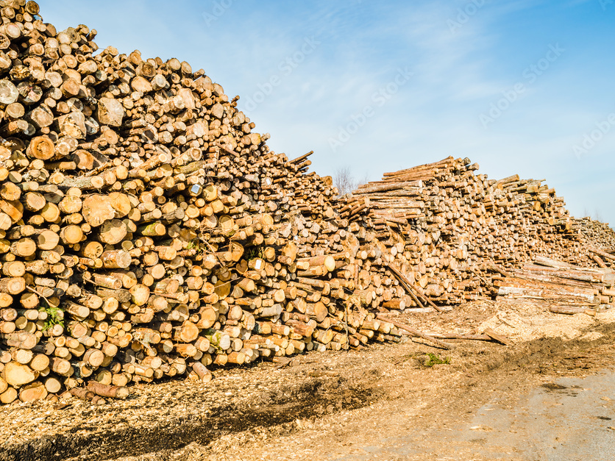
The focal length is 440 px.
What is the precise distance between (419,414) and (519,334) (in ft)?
14.2

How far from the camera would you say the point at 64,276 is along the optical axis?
4.24m

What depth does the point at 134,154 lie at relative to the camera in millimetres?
5677

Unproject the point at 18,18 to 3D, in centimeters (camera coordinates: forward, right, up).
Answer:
(488, -320, 235)

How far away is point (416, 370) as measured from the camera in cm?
563

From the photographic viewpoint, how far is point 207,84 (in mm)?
6422

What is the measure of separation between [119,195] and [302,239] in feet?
11.5

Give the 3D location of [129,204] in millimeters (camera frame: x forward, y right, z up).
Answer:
(4470, -1807, 263)

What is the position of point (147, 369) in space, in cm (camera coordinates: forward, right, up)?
(463, -167, -145)

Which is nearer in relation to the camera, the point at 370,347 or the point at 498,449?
the point at 498,449

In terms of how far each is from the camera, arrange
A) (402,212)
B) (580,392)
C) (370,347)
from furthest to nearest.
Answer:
1. (402,212)
2. (370,347)
3. (580,392)

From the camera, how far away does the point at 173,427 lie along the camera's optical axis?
12.3 ft

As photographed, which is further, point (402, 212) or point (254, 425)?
point (402, 212)

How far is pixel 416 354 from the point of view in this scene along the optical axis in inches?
248

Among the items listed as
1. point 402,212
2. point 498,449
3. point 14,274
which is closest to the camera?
point 498,449

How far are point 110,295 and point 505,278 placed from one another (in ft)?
33.0

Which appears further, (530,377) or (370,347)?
(370,347)

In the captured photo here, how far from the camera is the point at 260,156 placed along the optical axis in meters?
7.11

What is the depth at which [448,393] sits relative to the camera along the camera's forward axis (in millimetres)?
4784

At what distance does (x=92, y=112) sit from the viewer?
546 cm

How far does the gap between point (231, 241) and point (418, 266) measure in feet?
17.3

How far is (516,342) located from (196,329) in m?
5.19

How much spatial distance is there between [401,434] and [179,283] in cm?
276
